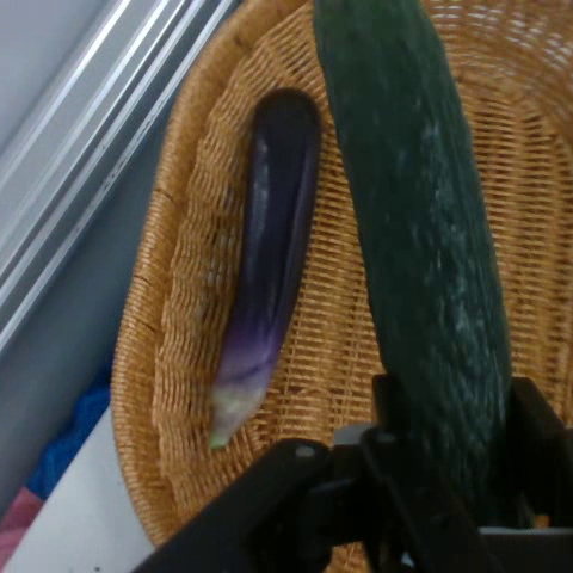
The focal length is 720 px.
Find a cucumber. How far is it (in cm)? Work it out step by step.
Position in the image: (404, 137)
Edges: (367, 273), (493, 247)
Span in pixels = sqrt((493 - 367)^2 + (273 - 247)^2) = 129 px
Real span: about 2.8 cm
Distance = focal length * real span / span in pixels = 720 * 2.8 / 129 = 15.6 cm
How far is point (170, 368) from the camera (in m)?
0.366
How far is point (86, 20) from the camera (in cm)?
46.7
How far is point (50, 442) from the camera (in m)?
0.661
